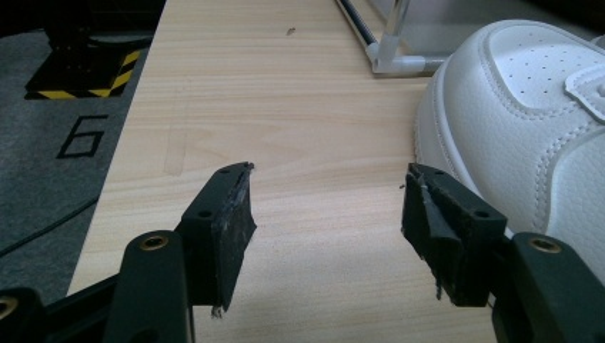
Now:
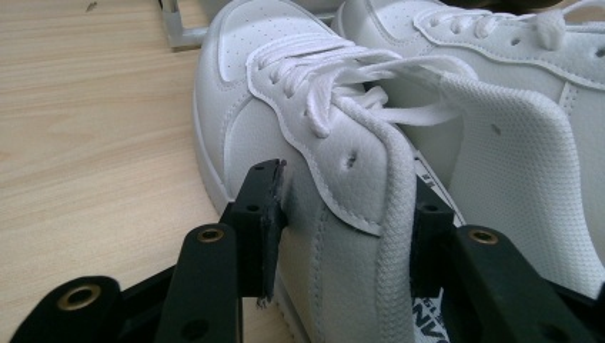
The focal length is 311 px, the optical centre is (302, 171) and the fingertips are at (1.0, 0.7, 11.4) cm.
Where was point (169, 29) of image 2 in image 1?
[382, 53]
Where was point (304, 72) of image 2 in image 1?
out of view
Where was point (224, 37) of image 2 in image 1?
[497, 61]
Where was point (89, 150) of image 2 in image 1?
[303, 167]
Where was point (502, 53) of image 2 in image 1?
out of view
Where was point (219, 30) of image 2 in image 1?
[487, 53]
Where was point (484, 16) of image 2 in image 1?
out of view
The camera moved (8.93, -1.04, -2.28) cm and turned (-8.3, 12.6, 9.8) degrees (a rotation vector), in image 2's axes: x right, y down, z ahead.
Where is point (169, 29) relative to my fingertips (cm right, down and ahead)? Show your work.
Match in image 1: (382, 53)
Lens distortion: small
Without the rotation = (382, 53) rotated by (8.3, -12.6, -9.8) degrees = (289, -5)
Parallax in x = 289 − 169 = 120 px
Pixels from centre = 289 − 302 = -13 px
Depth = (focal length × move right − pixels from centre × move ahead) / parallax = (311 × 8.93 − (-13) × (-2.28)) / 120 = (2777.23 − 29.64) / 120 = 2747.59 / 120 = 22.9 cm
Right of the camera ≈ -9.9 cm
Down from the camera ≈ -10.6 cm
Offset = (right, down, depth) − fingertips = (-9.9, -10.6, 22.9) − (1.0, 0.7, 11.4) = (-10.9, -11.3, 11.5) cm
Is that point where the fingertips would close? no
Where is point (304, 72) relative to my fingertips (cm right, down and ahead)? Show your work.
Match in image 1: out of view, so can't triangulate
Estimated depth ≈ 12.0 cm
Right of the camera = (x − centre x) × depth / focal length = (304 − 302) × 12.0 / 311 = 0.1 cm
Down from the camera = (y − centre y) × depth / focal length = (72 − 171) × 12.0 / 311 = -3.8 cm
Offset = (right, down, depth) − fingertips = (0.1, -3.8, 12.0) − (1.0, 0.7, 11.4) = (-0.9, -4.5, 0.6) cm
Is that point where the fingertips would close? no
